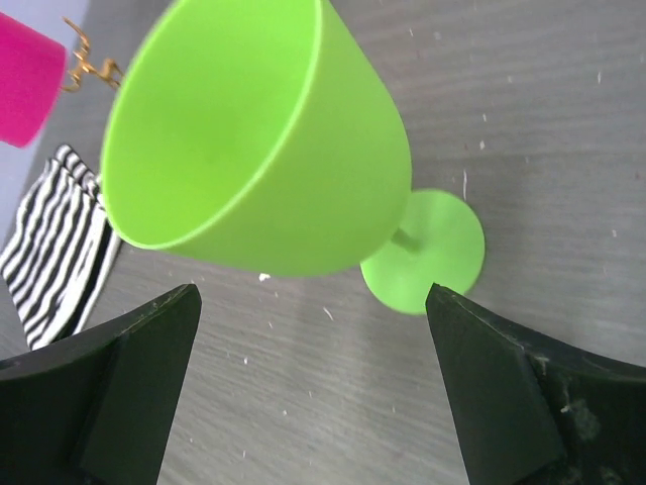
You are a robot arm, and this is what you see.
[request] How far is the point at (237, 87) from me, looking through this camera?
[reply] 14.2 centimeters
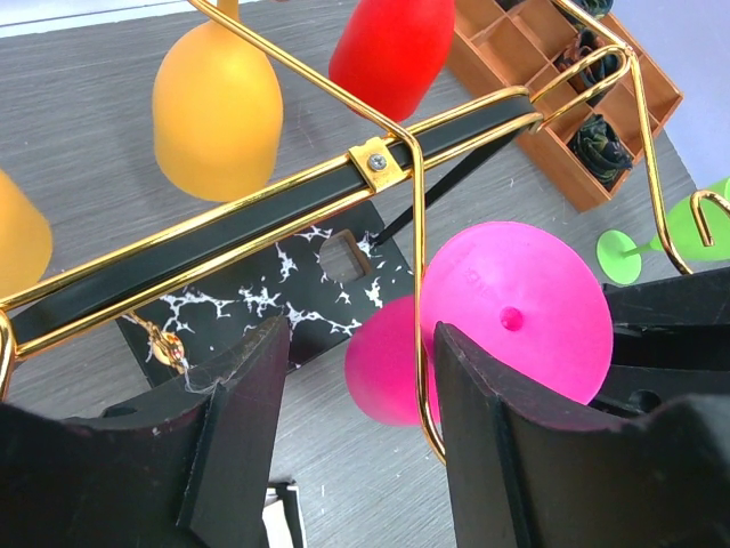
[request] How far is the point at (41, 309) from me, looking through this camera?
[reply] 12.8 centimeters
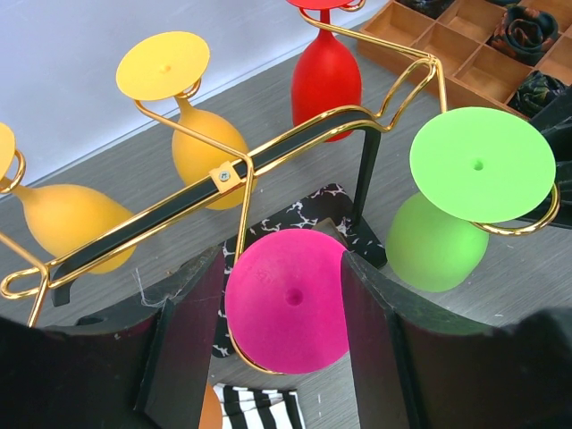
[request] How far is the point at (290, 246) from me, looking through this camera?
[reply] 18.9 centimeters
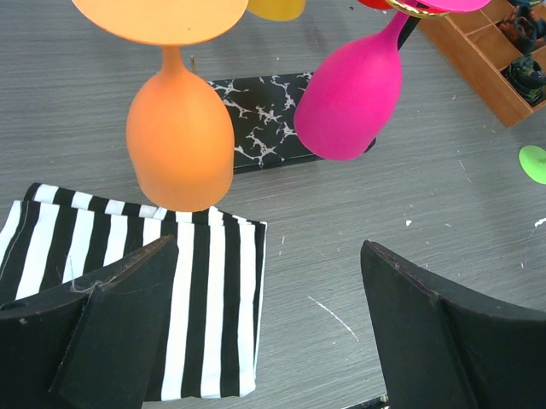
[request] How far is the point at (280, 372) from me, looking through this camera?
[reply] 36.5 centimeters
